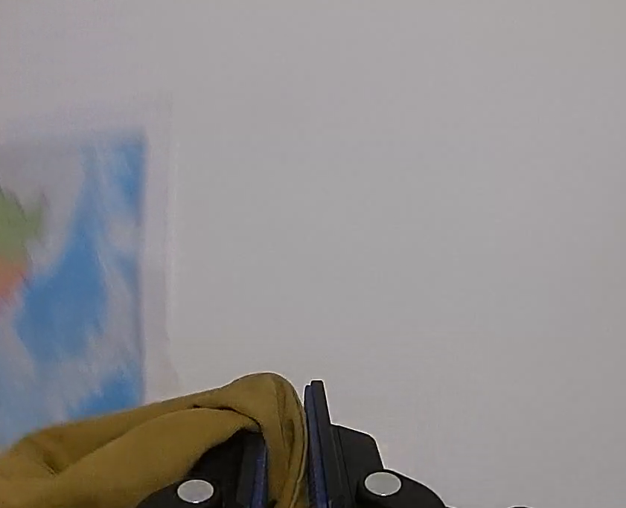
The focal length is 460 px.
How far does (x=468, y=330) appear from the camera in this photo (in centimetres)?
51.7

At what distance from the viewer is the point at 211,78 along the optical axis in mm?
576

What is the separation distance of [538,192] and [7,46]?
86.3 centimetres

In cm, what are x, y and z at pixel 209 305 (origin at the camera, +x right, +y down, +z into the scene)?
(-12.1, 6.0, 53.2)

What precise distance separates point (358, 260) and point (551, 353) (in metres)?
0.271

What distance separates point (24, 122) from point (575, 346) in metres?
0.839

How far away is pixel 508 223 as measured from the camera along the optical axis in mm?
535

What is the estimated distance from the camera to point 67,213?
56.2 centimetres

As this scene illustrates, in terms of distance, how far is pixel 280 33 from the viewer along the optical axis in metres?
0.579

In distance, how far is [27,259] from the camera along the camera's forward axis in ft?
1.824

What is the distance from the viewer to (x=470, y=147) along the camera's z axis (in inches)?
21.62

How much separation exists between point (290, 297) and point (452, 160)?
0.259m

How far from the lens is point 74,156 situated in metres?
0.578

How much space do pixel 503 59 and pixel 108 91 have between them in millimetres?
553

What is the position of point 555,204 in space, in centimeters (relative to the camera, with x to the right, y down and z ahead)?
(31.2, -6.7, 53.6)

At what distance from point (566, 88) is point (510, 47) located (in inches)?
3.80

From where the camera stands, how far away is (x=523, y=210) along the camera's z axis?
53.7 cm

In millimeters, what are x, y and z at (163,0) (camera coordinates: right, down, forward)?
(-218, -389, 601)
